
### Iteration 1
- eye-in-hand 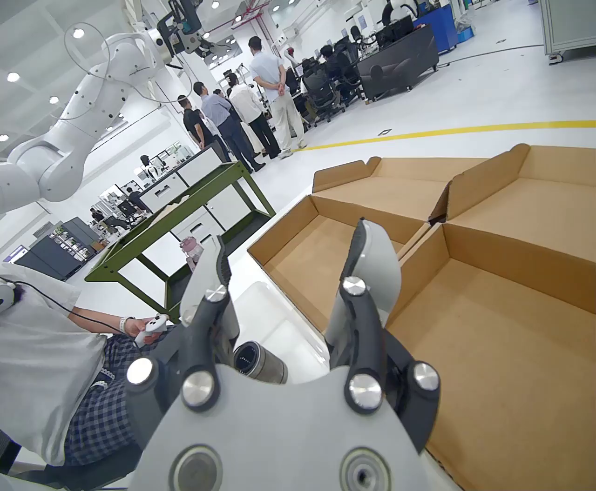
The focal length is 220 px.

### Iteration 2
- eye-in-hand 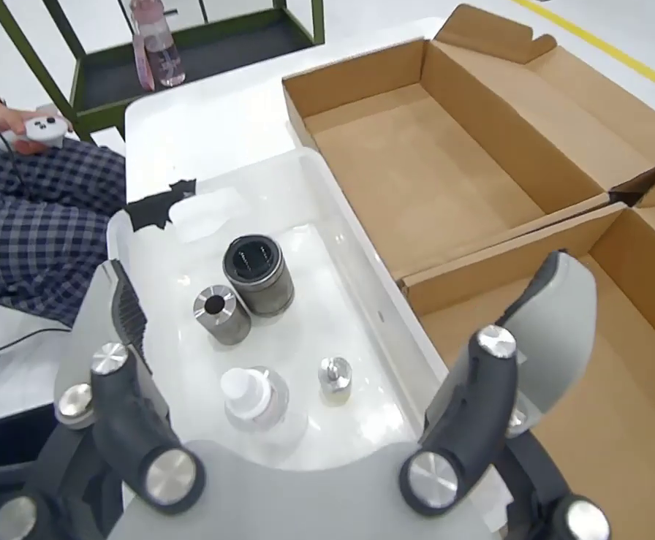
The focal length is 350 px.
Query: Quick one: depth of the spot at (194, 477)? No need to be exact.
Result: 6cm
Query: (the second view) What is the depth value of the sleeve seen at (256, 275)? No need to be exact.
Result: 29cm
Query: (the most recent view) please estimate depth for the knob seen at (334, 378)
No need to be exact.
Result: 29cm
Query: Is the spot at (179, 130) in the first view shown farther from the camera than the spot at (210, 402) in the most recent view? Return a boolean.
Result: True
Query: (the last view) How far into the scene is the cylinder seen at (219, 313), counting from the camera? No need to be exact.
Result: 30cm
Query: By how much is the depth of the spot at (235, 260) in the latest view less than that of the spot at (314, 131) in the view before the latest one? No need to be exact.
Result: 387cm
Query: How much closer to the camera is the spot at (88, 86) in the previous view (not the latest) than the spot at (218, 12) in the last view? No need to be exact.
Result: 126cm
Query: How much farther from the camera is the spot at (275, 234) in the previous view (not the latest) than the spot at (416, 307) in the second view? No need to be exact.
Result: 25cm
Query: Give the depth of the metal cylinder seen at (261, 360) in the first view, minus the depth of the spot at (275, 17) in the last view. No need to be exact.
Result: -74cm
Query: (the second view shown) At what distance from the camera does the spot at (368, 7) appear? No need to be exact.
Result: 195cm
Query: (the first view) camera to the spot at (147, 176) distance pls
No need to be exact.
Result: 532cm
